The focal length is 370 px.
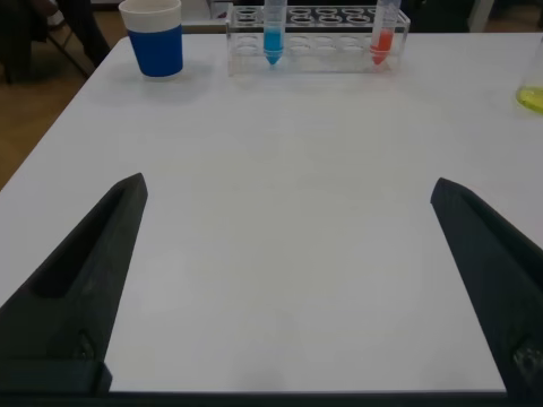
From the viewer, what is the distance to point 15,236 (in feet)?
0.958

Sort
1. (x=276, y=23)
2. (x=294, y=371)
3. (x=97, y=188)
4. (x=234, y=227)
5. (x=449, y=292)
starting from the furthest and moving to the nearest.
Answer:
(x=276, y=23), (x=97, y=188), (x=234, y=227), (x=449, y=292), (x=294, y=371)

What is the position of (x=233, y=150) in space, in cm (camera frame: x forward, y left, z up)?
(38.3, 4.0, 5.5)

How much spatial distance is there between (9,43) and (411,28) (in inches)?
77.09

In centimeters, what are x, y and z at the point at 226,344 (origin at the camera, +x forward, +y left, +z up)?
(23.5, 2.9, -9.1)

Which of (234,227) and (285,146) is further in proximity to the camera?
(285,146)

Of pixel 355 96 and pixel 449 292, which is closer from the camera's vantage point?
pixel 449 292

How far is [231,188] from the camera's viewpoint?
0.342m

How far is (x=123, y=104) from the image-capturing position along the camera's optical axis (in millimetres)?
446

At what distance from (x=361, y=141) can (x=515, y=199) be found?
153 millimetres

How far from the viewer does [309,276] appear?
27.5 centimetres

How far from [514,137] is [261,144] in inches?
11.09

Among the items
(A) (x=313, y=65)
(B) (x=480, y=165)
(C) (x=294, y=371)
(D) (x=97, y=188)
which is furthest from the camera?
(A) (x=313, y=65)

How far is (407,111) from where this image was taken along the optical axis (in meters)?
0.449

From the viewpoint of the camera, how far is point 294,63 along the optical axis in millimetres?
512

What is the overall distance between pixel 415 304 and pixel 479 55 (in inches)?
19.31

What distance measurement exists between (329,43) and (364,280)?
1.276 ft

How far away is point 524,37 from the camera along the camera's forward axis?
636 millimetres

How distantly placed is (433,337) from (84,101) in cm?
45.6

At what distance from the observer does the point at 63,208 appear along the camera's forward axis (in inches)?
12.48

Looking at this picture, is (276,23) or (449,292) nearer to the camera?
(449,292)

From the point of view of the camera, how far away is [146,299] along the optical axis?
0.256m

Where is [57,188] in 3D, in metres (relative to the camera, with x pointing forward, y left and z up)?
(0.335, 0.202, 0.014)
